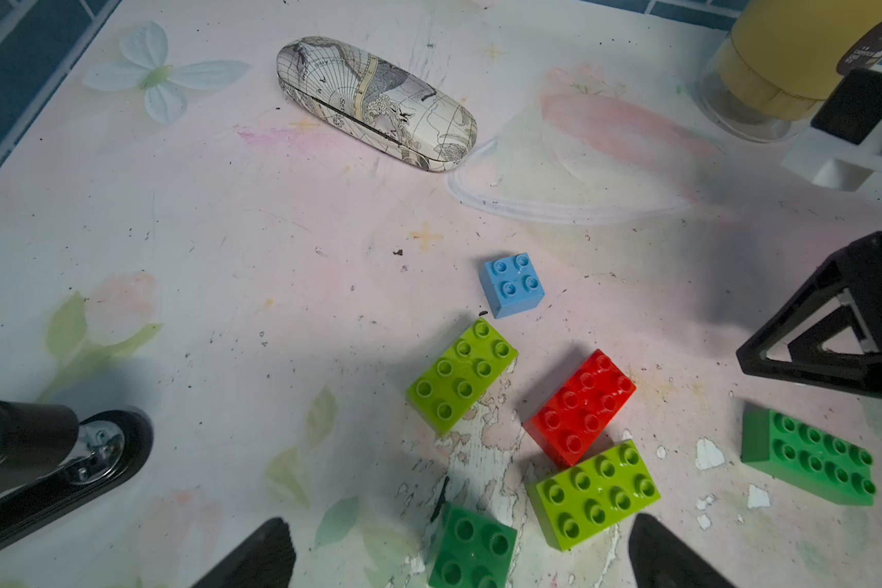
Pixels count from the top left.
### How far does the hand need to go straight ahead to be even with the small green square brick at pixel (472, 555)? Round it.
3 cm

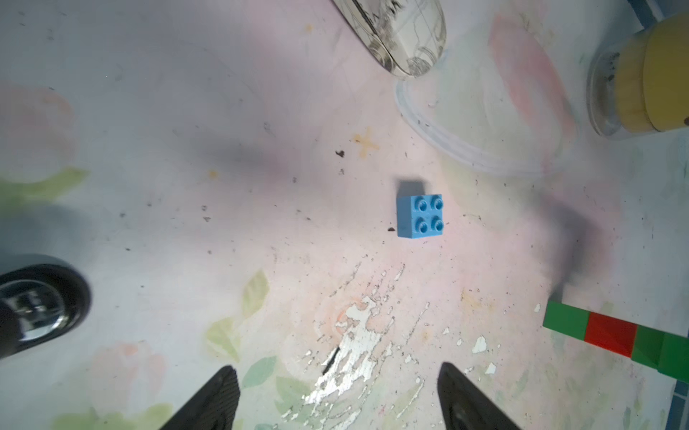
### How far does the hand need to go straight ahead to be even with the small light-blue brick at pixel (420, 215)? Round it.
12 cm

